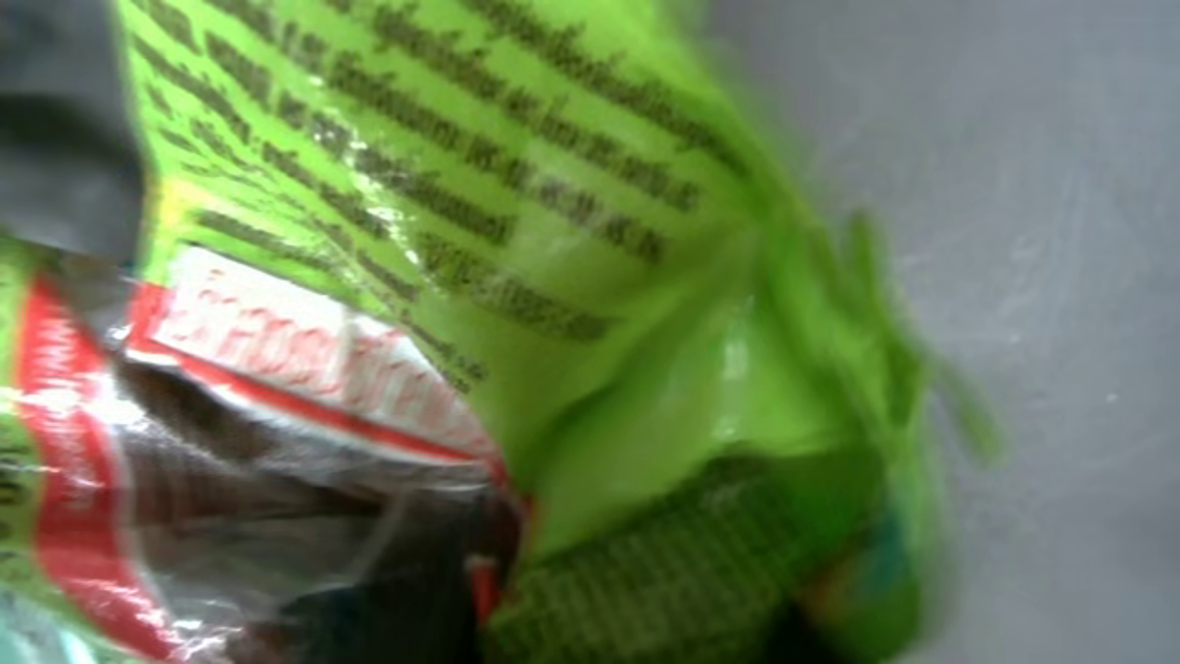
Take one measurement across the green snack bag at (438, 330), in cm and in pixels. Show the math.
Real size ≈ 15.1 cm
Opposite edges: (132, 333), (903, 327)
Size in pixels = √((903 − 132)² + (333 − 327)²) = 771 px
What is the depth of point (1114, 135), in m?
0.104
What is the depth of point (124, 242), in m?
0.120
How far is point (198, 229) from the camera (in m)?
0.115
